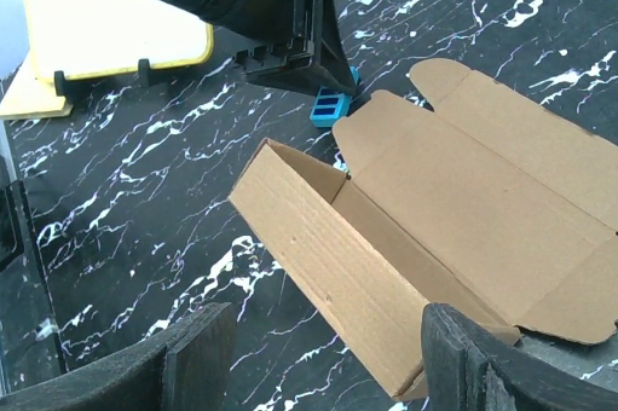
(1) What's the distance from the claw tips to the box located at 483,206?
1. 143 mm
2. 89 mm
3. 228 mm
4. 365 mm
Solution: 3. 228 mm
(2) Give the along-axis distance from the fingertip plane to the small blue ribbed block.
1. 515 mm
2. 165 mm
3. 292 mm
Solution: 3. 292 mm
